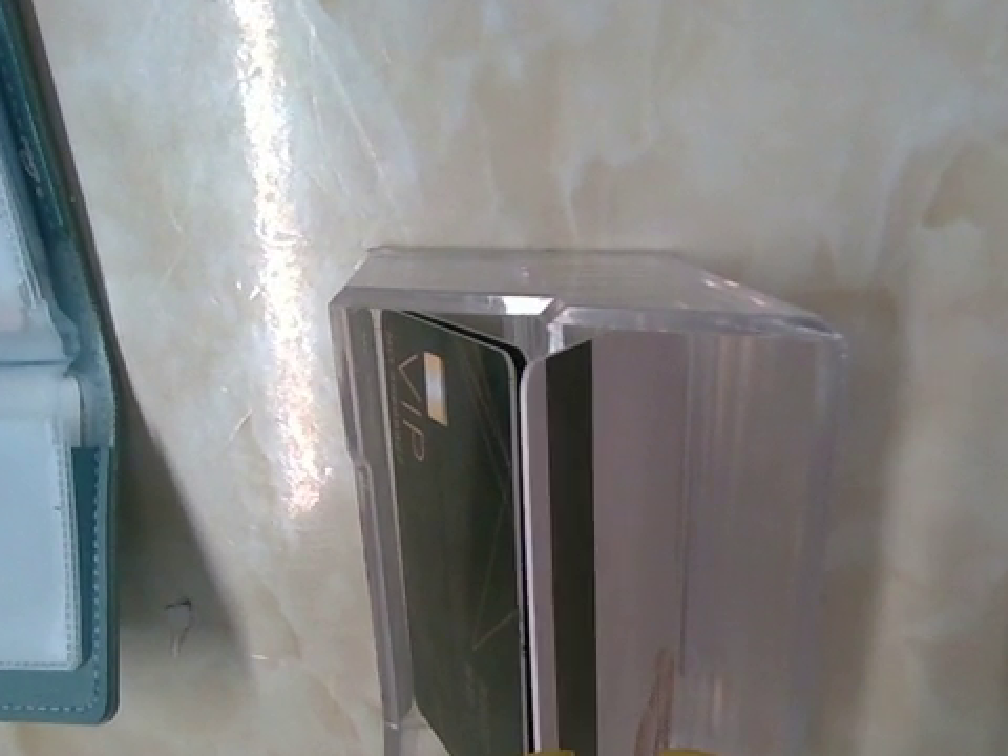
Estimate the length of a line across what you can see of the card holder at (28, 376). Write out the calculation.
Real size ≈ 13.9 cm
Edge pixels: (29, 13), (29, 719)
Size in the image = 719 − 13 = 706 px
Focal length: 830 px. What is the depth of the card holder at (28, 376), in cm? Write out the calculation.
Depth = focal length × real size / size in the image = 830 × 13.9 / 706 = 16.3 cm
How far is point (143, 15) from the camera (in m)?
0.148
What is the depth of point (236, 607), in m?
0.189
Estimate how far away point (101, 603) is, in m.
0.169
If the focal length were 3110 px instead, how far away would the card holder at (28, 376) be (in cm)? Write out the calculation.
Depth = focal length × real size / size in the image = 3110 × 13.9 / 706 = 61.2 cm
